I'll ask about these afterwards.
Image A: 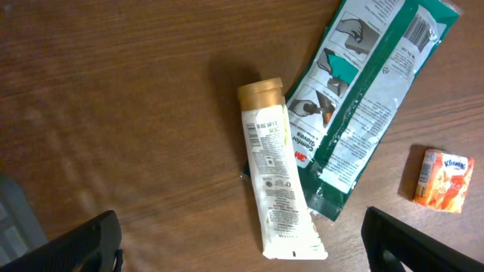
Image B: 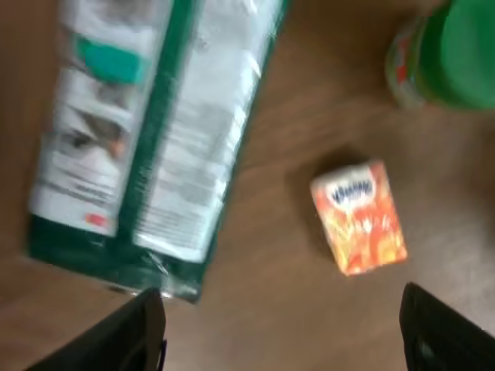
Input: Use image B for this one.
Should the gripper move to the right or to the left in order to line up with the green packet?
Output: Left
